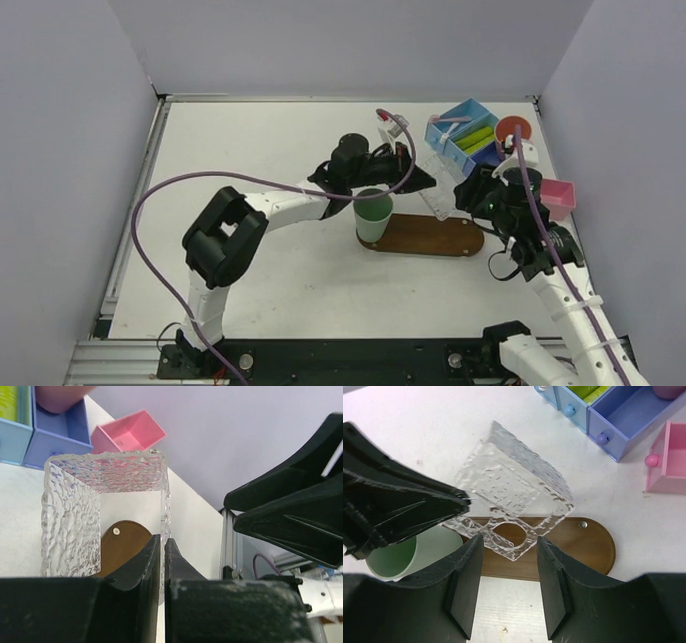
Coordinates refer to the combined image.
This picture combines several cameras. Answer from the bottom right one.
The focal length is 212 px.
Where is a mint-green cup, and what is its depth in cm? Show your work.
Pixel: (391, 560)
Edge pixels: (370, 571), (460, 536)
Apparent size = √((460 - 370)² + (571 - 536)²) = 97 px
Actual size ≈ 13.8 cm
Distance from the camera = focal length × actual size / apparent size = 212 × 13.8 / 97 = 30.2 cm
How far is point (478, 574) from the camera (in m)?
0.125
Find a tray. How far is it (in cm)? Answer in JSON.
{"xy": [587, 547], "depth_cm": 31.1}
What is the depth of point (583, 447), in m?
0.366
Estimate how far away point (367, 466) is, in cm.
16.4
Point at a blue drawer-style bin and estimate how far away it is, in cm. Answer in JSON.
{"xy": [621, 413], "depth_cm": 35.0}
